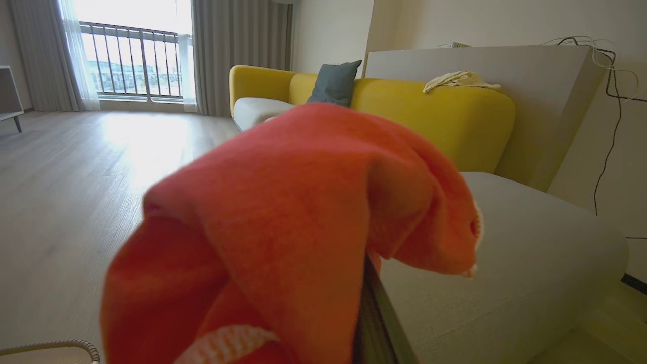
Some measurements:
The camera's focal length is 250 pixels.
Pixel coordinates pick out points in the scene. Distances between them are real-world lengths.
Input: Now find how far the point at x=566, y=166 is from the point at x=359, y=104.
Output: 1.04 metres
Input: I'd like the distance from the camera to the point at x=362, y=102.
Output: 1.54 metres
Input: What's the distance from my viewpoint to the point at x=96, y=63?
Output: 2.65 metres
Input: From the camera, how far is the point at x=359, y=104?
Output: 1.56 metres
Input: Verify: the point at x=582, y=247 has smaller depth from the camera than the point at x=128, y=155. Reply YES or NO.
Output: YES
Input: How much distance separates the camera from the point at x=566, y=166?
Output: 1.01 metres
